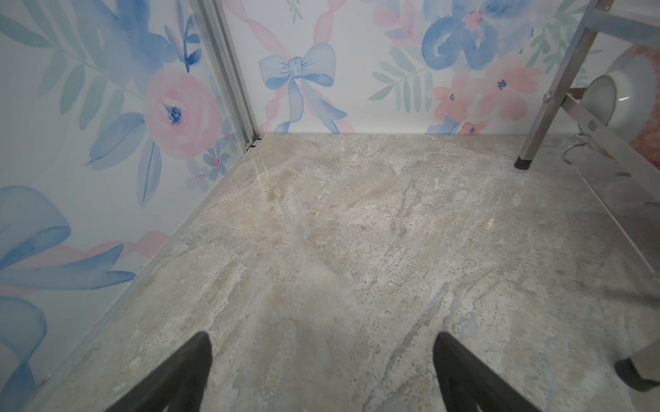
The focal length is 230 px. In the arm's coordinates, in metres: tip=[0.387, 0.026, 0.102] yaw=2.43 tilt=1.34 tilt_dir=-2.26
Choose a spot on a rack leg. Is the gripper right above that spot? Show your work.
Rack leg: at (528, 142)
Where the gripper would land: (339, 406)
Gap right in the picture ~ 0.249 m
Gap up in the picture ~ 0.225 m
Picture right, in the arm's axes = (cos(yaw), sin(yaw)) = (cos(2.43), sin(2.43)) = (-0.757, 0.653)
Picture up, in the arm's axes = (-sin(yaw), cos(yaw)) = (-0.653, -0.757)
Move = gap right * picture right + gap up * picture up = 0.249 * (-0.757, 0.653) + 0.225 * (-0.653, -0.757) = (-0.335, -0.008) m
Goal = tip + move = (0.387, 0.026) + (-0.335, -0.008) = (0.052, 0.018) m
Distance to move = sqrt((-0.335)**2 + (-0.008)**2) = 0.335 m
Lined up (within 0.02 m)? 0.335 >= 0.02, so no
